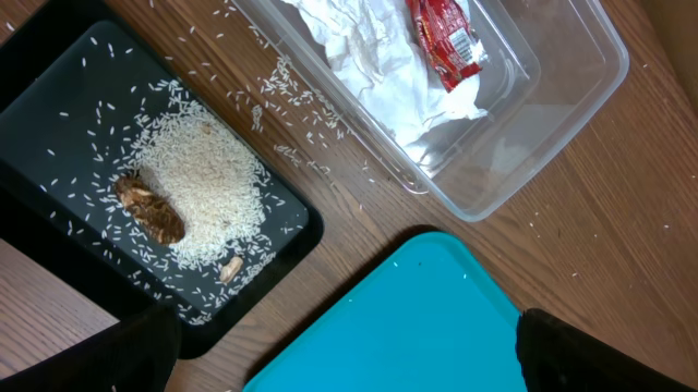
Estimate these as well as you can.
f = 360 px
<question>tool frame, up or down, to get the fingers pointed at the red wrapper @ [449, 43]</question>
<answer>up</answer>
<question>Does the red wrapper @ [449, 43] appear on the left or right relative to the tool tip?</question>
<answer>right</answer>
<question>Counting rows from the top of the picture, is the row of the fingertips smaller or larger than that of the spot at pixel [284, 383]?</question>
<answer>smaller</answer>
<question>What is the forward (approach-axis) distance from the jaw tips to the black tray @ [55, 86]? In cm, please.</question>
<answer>22.0</answer>
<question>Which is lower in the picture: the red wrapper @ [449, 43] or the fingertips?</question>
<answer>the fingertips</answer>
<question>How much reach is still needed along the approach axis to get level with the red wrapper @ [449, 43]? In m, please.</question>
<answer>0.273</answer>
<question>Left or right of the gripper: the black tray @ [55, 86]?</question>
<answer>left</answer>
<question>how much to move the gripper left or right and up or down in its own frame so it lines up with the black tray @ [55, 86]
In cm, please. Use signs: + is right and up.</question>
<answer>(-23.8, 2.9)</answer>
